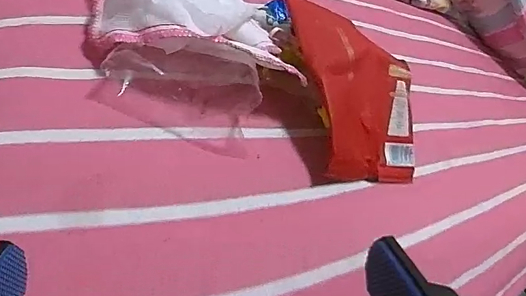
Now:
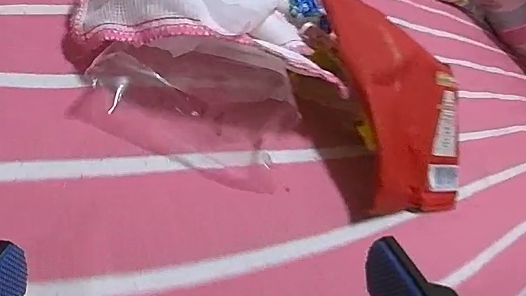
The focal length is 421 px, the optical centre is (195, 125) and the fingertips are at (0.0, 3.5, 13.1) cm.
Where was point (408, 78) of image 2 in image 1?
[360, 70]
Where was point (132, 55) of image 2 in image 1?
[136, 52]
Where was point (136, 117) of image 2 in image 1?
[139, 100]
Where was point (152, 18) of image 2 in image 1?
[151, 25]
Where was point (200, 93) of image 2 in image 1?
[190, 83]
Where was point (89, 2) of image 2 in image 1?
[103, 13]
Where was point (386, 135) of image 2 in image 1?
[340, 115]
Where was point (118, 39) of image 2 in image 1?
[125, 41]
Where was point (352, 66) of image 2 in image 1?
[311, 61]
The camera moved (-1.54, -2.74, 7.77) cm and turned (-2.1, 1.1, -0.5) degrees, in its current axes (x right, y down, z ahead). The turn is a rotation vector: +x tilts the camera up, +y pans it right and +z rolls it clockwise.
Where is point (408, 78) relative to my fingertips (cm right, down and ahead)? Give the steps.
Same point in image 1: (360, 70)
Lens distortion: too large to triangulate
Depth by eye ≈ 29.2 cm
Right of the camera ≈ 16.3 cm
Down from the camera ≈ -3.6 cm
Offset = (right, down, depth) − fingertips = (16.3, -3.6, 29.2) − (0.0, 3.5, 13.1) = (16.3, -7.1, 16.1) cm
Between the fingers? no
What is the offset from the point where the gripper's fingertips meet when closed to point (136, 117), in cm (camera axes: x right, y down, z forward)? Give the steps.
Same point in image 1: (139, 100)
Lens distortion: small
Corrected for the turn = (139, 100) rotated by (2.1, -1.1, 0.5) degrees = (131, 84)
Parallax in y = 84 − 117 = -33 px
Pixels from centre = 84 − 125 = -41 px
Depth = (focal length × move down − pixels from centre × move ahead) / parallax = (421 × (-2.74) − (-41) × 7.77) / (-33) = (-1153.54 − (-318.57)) / (-33) = -834.97 / (-33) = 25.3 cm
Right of the camera = (x − centre x) × depth / focal length = (136 − 195) × 25.3 / 421 = -3.5 cm
Down from the camera = (y − centre y) × depth / focal length = (117 − 125) × 25.3 / 421 = -0.5 cm
Offset = (right, down, depth) − fingertips = (-3.5, -0.5, 25.3) − (0.0, 3.5, 13.1) = (-3.5, -4.0, 12.2) cm
Between the fingers? no
